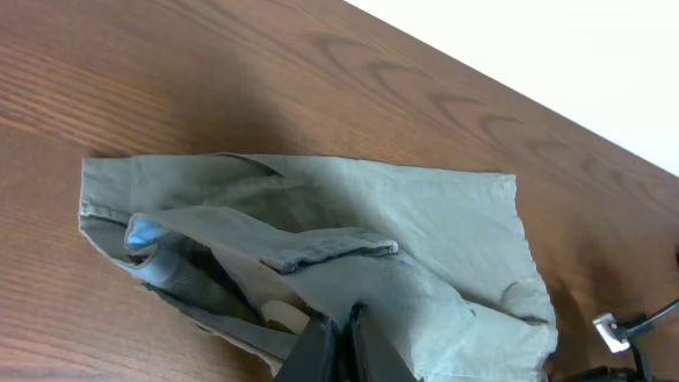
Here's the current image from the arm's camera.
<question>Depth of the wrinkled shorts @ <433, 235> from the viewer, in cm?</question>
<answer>It's about 49 centimetres away.</answer>
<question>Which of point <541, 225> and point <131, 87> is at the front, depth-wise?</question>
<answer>It's point <131, 87>.</answer>
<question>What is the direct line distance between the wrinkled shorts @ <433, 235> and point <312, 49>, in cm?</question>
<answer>The distance is about 30 centimetres.</answer>
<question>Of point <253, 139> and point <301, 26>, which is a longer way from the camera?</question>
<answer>It's point <301, 26>.</answer>
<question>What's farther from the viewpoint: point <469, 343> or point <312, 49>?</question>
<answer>Point <312, 49> sits farther back.</answer>
